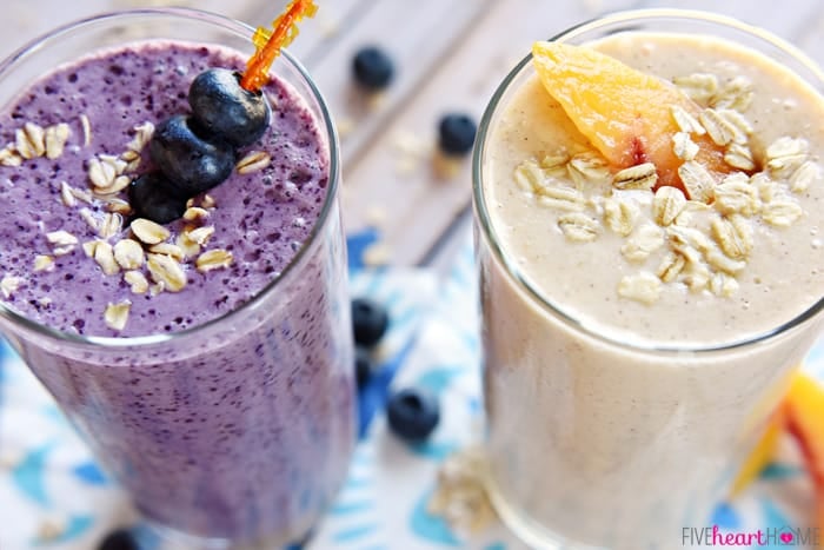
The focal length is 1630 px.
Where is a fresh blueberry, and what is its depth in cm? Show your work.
Pixel: (190, 156)
Edge pixels: (154, 131), (224, 179)
Span in pixels = √((224 - 154)² + (179 - 131)²) = 85 px
Real span ≈ 1.7 cm
Distance = focal length · real span / span in pixels = 1630 · 1.7 / 85 = 32.6 cm
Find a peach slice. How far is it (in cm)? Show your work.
Pixel: (622, 110)
Edge pixels: (532, 48), (723, 173)
Span in pixels = √((723 - 532)² + (173 - 48)²) = 228 px
Real span ≈ 4.8 cm
Distance = focal length · real span / span in pixels = 1630 · 4.8 / 228 = 34.3 cm
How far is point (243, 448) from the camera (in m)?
0.376
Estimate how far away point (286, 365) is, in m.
0.355
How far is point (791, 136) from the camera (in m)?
0.344
